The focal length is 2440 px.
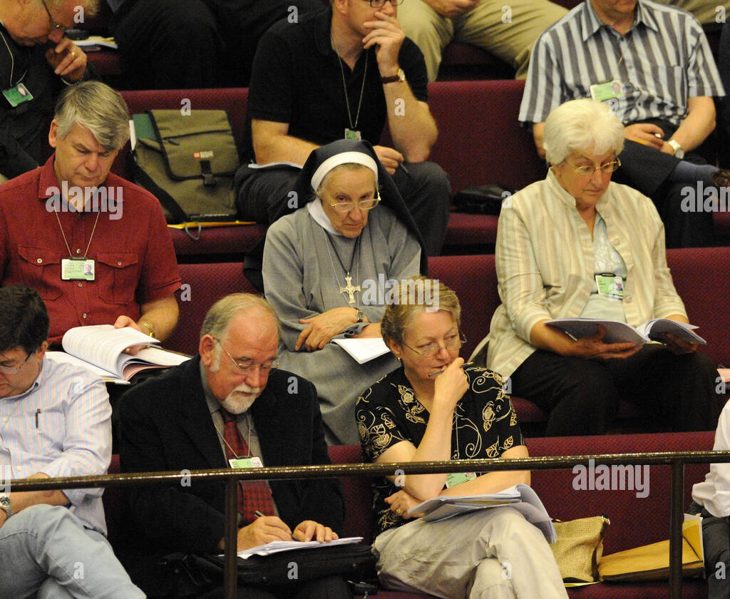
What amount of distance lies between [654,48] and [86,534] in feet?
12.0

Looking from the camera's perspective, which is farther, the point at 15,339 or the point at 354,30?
the point at 354,30

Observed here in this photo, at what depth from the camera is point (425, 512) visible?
4.52 m

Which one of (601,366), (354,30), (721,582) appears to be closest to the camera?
(721,582)

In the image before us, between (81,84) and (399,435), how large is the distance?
1.37m

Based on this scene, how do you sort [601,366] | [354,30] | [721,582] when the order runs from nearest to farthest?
1. [721,582]
2. [601,366]
3. [354,30]

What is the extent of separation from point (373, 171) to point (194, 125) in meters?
1.13

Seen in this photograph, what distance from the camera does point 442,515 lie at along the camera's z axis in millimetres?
4541

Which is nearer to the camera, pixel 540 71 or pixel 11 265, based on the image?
pixel 11 265

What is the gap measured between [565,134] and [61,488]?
2626 mm

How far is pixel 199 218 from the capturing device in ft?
22.1

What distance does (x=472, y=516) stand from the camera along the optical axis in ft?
14.9

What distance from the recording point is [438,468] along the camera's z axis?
3.84 meters

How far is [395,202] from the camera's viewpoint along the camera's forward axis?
6.22 m

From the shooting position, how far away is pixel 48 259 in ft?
18.6

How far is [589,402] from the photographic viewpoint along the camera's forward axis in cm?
548

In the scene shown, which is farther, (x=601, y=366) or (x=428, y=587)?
(x=601, y=366)

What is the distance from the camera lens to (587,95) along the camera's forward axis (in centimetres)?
734

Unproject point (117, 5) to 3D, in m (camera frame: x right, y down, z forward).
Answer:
(-0.78, -0.93, 7.76)

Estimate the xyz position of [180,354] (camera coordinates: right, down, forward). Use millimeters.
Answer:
(-405, 121, 5341)

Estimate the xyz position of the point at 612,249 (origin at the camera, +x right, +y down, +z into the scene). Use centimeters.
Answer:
(63, -13, 622)

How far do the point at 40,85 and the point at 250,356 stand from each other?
220cm

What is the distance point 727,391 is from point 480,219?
1.32m
